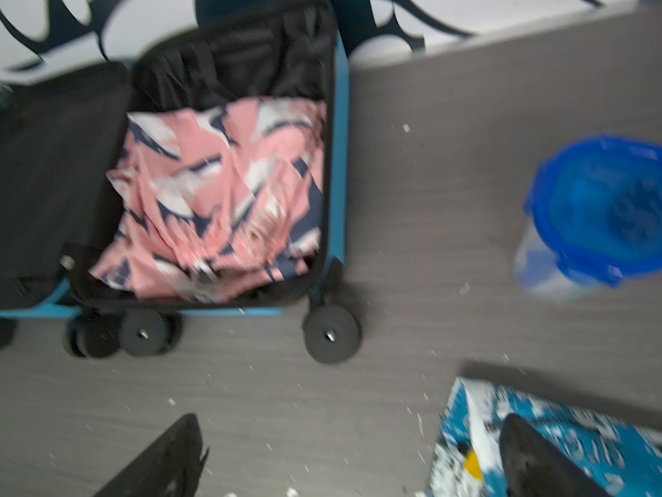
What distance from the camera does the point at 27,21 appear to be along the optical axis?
50.6cm

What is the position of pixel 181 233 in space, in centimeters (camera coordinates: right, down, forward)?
(-18.1, -1.8, 40.2)

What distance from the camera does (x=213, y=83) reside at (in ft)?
1.603

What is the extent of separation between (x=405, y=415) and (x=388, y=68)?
42.6 cm

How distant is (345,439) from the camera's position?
1.100 ft

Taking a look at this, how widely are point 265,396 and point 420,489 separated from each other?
0.627 ft

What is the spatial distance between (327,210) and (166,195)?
229mm

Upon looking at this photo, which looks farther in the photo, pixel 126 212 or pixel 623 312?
pixel 126 212

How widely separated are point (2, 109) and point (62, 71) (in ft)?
0.486

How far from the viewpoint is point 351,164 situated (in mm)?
428

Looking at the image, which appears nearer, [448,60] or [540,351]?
[540,351]

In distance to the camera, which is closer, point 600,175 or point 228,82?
point 600,175

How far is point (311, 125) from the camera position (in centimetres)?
35.9

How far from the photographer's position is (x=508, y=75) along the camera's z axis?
0.378m

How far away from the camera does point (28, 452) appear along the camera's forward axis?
513mm

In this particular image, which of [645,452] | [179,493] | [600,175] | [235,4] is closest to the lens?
[179,493]

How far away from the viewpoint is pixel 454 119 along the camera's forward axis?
1.275ft

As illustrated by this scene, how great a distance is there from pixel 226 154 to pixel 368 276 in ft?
0.740

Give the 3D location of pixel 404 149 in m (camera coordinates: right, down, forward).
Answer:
(0.095, -0.120, 0.404)

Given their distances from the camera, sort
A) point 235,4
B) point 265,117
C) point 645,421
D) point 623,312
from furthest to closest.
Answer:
point 235,4 → point 265,117 → point 623,312 → point 645,421

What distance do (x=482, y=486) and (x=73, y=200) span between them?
583 millimetres

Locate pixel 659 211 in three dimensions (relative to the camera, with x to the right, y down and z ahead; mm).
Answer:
(196, -21, 174)

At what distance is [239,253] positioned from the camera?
356 millimetres
